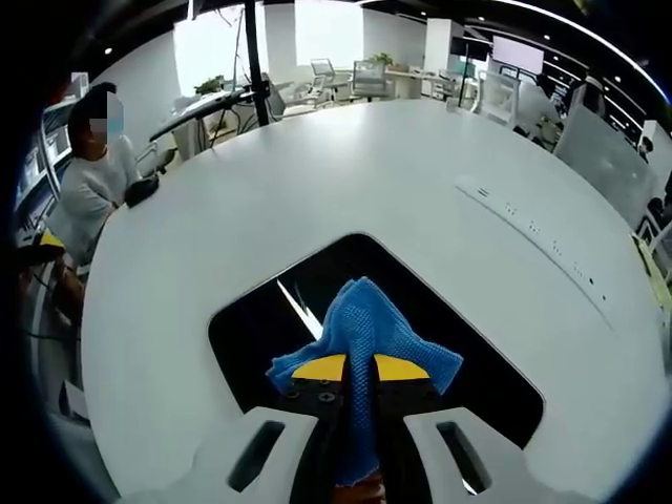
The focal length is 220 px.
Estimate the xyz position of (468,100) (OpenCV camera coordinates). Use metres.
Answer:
(2.381, -3.042, 3.016)

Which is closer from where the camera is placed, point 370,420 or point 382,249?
point 370,420

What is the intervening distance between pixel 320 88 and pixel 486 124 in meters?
3.453

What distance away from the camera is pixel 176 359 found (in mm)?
128

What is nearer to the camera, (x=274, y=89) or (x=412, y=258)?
(x=412, y=258)

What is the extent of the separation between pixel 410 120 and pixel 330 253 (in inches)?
18.66

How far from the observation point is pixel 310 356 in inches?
4.61

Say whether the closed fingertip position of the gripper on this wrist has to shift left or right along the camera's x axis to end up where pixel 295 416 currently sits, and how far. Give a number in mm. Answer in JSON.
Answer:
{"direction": "left", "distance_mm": 28}

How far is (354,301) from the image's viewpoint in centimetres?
12.9

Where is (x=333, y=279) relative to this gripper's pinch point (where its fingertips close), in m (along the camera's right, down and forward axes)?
(-0.021, -0.037, 0.044)

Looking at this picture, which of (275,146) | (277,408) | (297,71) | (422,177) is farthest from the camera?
(297,71)

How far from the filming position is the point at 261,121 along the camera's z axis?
2.022ft

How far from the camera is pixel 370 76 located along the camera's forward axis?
2.380 metres

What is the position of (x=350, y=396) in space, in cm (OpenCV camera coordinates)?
(0.2, 6.8, 9.2)

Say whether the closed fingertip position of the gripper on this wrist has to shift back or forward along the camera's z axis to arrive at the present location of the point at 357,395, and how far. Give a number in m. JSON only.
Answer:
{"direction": "back", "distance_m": 0.034}

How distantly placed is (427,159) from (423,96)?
470.2cm

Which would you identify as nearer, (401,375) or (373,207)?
(401,375)

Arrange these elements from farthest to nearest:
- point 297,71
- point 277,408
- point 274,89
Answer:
point 297,71 > point 274,89 > point 277,408

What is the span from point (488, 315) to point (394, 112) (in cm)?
57.2

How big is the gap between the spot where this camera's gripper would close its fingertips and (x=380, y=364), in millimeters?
30

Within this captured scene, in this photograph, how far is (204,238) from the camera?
214mm

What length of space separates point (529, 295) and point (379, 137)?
1.185 ft

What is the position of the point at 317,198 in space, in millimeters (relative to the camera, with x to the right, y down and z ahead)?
(-33, -66, 246)

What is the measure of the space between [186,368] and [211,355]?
2.9 centimetres

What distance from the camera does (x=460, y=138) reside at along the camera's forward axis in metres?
0.399

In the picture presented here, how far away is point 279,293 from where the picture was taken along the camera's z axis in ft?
0.540

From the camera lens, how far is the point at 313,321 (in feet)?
0.491
